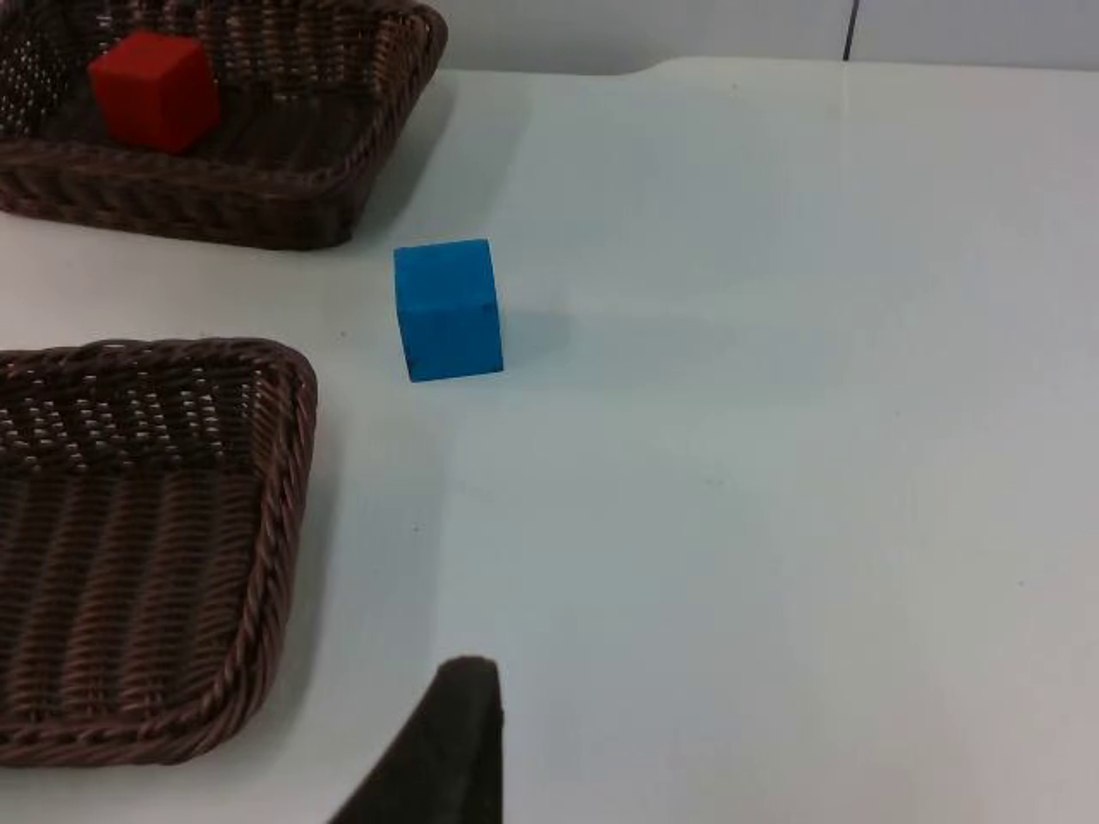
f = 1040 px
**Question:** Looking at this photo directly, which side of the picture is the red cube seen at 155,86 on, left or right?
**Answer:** left

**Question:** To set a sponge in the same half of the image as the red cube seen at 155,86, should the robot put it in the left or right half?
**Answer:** left

